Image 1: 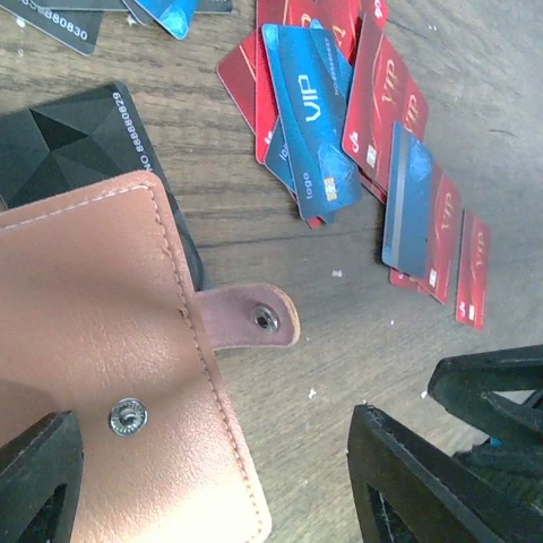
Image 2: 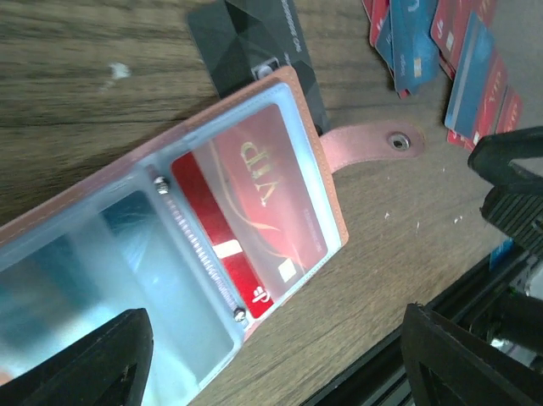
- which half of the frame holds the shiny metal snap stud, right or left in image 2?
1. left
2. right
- 2
